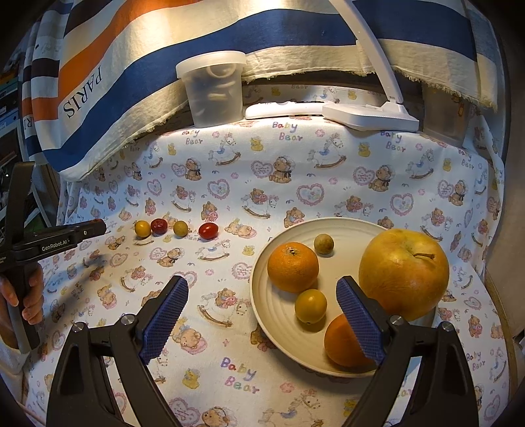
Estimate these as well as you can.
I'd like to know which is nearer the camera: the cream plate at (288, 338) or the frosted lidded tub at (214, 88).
cream plate
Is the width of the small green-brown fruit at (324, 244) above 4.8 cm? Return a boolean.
false
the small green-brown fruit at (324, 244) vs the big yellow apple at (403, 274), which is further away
small green-brown fruit
